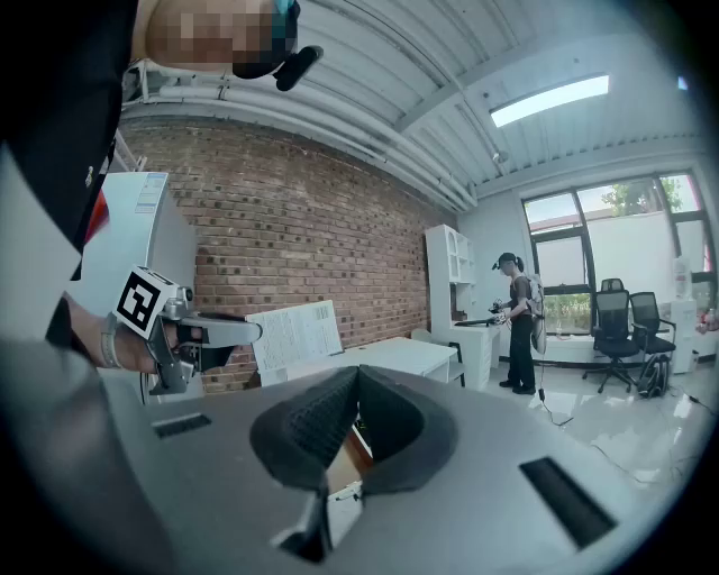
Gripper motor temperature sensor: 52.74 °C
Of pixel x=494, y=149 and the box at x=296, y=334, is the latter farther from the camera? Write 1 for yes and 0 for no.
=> 0
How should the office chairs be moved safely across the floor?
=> They should be rolled slowly on their bases while being steered clear of the cables lying on the floor.
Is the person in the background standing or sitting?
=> The person in the background is standing.
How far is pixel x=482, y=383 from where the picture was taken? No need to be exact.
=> 1.4 m
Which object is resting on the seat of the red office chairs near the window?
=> The office chairs near the window are black rather than red.
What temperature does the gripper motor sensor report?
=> The gripper motor sensor reports a temperature of 52.74 °C.
